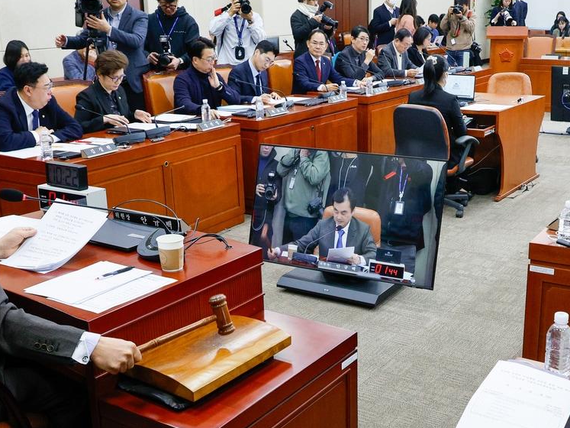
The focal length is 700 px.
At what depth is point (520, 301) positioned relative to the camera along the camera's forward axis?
3.63 metres

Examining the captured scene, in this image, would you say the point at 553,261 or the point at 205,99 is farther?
the point at 205,99

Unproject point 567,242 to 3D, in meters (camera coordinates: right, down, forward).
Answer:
(1.00, 0.10, 2.41)

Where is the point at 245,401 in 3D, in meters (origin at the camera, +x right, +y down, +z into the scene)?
(-0.10, 0.46, 1.72)

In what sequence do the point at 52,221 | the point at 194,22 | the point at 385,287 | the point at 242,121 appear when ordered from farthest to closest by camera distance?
the point at 194,22 → the point at 242,121 → the point at 385,287 → the point at 52,221

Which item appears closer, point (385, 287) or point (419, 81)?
point (385, 287)

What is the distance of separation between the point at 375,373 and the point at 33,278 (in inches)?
59.4

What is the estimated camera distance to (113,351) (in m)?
1.70

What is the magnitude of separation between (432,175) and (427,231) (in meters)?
0.27

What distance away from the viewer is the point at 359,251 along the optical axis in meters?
3.48

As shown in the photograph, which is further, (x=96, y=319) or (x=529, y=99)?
(x=529, y=99)

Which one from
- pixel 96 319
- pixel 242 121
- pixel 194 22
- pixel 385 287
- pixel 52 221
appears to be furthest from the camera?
pixel 194 22

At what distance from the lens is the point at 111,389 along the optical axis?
1810 mm

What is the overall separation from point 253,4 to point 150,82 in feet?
11.6

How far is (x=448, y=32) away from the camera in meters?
10.3

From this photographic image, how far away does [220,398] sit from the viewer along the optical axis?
5.71 ft

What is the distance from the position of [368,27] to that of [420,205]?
7.06m

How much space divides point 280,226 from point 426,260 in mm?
771

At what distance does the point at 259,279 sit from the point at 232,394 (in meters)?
0.56

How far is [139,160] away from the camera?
4178mm

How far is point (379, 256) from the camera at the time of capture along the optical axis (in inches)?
136

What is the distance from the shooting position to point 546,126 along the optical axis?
335 inches

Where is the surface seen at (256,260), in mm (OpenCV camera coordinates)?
(-85, 145, 2217)
